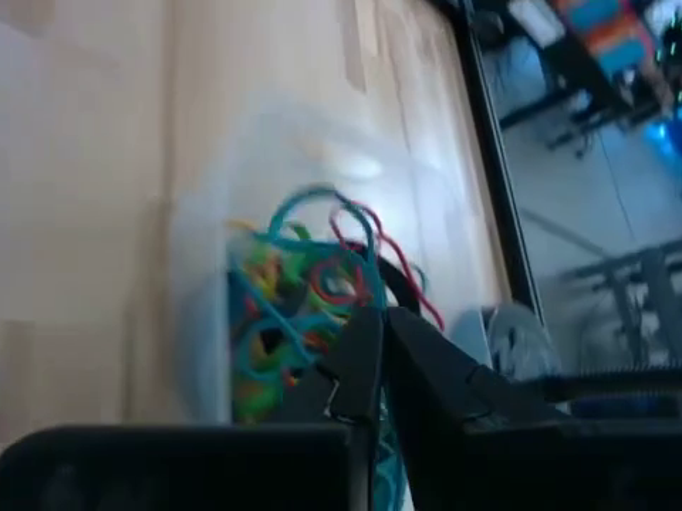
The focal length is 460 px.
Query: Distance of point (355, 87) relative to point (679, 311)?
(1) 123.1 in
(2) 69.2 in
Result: 1
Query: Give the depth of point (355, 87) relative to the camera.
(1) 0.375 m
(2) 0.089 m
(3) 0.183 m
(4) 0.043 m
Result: 1
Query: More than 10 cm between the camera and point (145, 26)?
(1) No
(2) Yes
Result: 2
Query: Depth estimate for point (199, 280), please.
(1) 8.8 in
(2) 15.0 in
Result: 1
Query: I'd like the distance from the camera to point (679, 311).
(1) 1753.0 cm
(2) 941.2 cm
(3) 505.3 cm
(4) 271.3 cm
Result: 4
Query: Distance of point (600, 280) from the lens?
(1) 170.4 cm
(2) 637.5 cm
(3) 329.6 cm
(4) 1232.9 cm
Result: 3
